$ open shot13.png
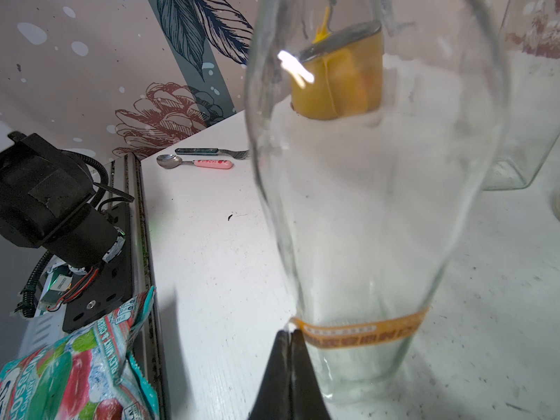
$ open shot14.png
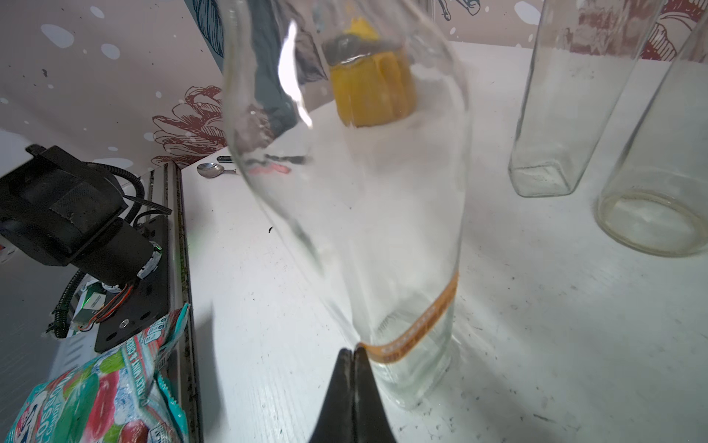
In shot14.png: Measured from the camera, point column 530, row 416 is 0.156 metres away.
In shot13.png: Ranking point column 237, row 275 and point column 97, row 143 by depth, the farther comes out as point column 97, row 143.
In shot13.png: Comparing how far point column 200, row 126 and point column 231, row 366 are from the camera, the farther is point column 200, row 126.
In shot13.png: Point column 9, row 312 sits 0.312 metres from the camera.
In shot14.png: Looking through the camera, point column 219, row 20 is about 0.492 metres away.
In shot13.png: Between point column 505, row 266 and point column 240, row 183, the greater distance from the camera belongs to point column 240, row 183.
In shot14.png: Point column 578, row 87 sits 0.193 metres from the camera.
